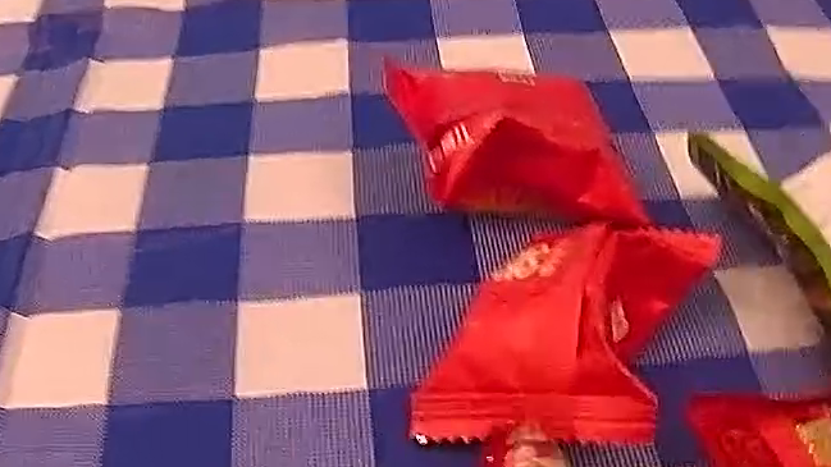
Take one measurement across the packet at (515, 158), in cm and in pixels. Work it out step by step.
Physical span: about 3.5 cm
Endpoints: (512, 212), (522, 72)
Apparent span = sqrt((522 - 512)^2 + (212 - 72)^2) = 140 px
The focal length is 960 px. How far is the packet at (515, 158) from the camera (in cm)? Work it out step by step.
Depth = focal length * physical span / apparent span = 960 * 3.5 / 140 = 24.0 cm
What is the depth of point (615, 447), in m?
0.195
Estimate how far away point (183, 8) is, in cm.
30.3
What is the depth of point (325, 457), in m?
0.187
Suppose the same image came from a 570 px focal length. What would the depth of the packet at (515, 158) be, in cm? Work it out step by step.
Depth = focal length * physical span / apparent span = 570 * 3.5 / 140 = 14.2 cm
